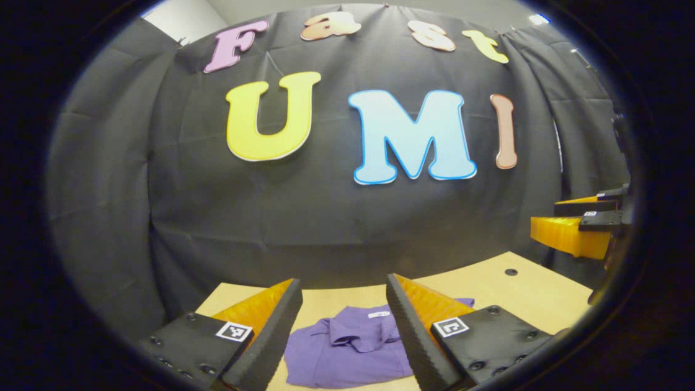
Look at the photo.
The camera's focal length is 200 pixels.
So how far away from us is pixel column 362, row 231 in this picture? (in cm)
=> Maybe 58.1 cm.
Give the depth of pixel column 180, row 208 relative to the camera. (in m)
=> About 0.577 m.
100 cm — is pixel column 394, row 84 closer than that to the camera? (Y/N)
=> Y
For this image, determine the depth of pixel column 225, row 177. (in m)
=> Approximately 0.559 m.
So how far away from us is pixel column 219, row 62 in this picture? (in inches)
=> That's 22.6 in.
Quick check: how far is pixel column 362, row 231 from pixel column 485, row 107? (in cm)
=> About 66.2 cm.
